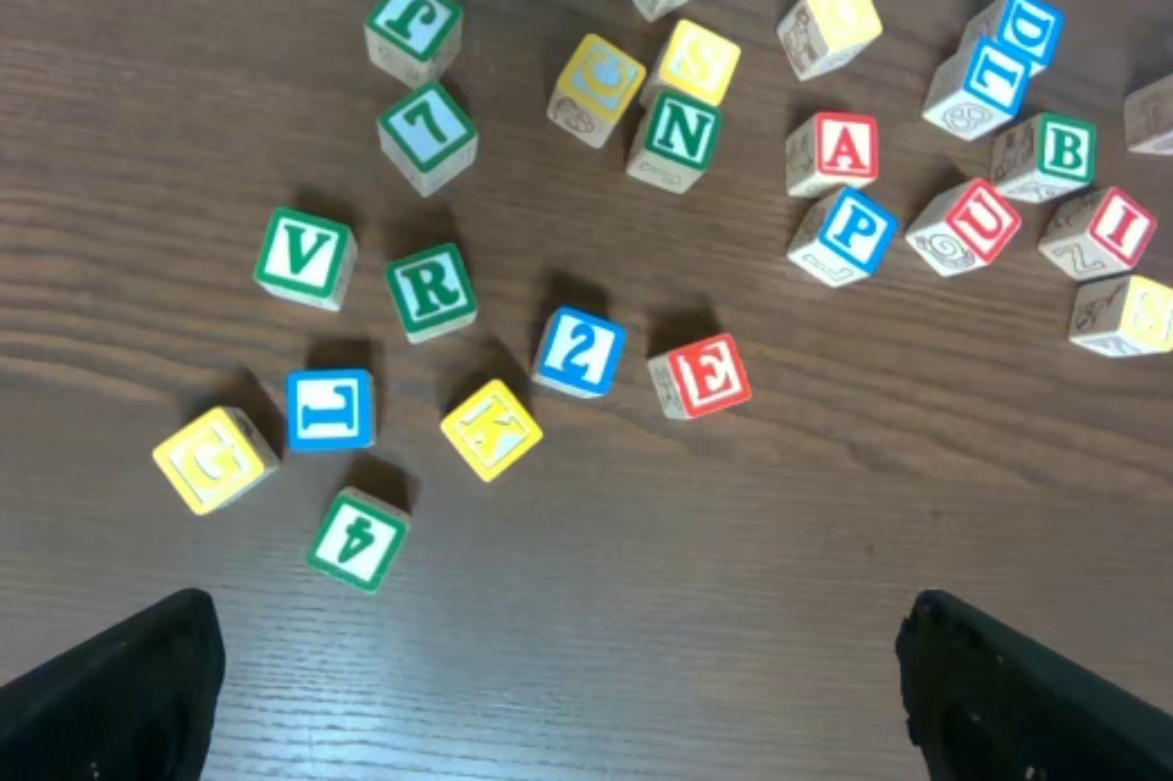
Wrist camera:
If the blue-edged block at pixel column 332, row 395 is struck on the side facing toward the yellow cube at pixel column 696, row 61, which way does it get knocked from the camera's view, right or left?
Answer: left
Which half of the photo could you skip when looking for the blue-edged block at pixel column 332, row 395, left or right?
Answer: right
